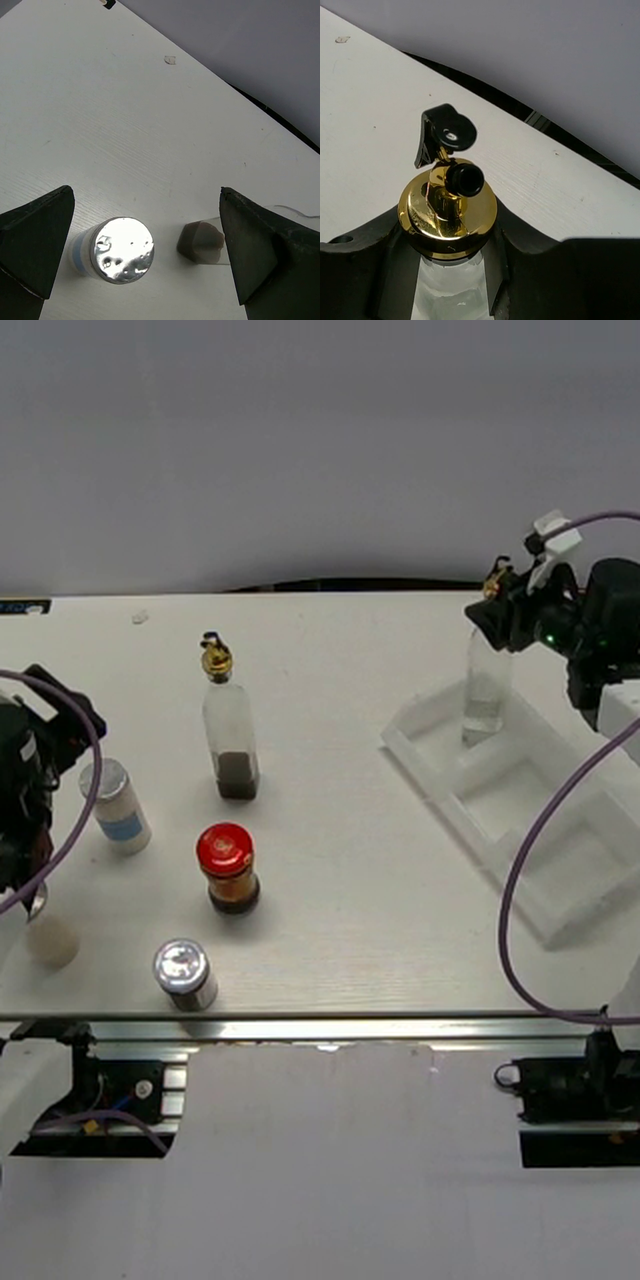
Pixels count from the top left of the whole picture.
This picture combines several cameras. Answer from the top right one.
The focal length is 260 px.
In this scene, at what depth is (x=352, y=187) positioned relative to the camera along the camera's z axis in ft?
1.23

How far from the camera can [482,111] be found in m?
0.46

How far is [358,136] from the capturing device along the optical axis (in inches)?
16.59

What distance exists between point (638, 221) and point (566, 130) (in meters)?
0.18

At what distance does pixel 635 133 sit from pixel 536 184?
6.02 inches

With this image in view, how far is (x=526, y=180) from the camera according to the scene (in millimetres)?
395

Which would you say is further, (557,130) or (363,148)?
(557,130)

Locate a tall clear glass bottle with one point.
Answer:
(449, 293)

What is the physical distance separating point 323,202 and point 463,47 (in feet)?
1.14

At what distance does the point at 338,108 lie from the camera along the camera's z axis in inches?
17.70

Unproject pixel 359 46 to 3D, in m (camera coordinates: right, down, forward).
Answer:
(-0.255, -0.241, 0.539)

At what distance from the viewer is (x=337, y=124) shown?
431mm

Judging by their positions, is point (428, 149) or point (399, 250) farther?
point (428, 149)

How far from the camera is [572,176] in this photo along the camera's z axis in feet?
1.32

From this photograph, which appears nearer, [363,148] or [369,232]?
[369,232]

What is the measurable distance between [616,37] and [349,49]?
0.49 meters

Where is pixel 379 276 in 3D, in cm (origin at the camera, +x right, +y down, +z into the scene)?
(-2.6, 3.0, 6.4)

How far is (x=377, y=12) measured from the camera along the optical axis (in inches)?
20.86
